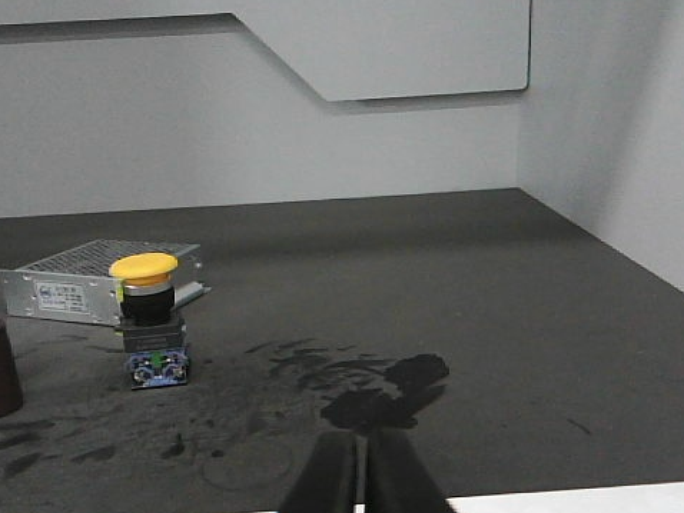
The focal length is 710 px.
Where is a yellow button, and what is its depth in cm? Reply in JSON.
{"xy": [149, 267], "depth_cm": 41.3}
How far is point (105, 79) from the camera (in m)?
0.912
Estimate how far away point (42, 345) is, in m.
0.510
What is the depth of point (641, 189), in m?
0.610
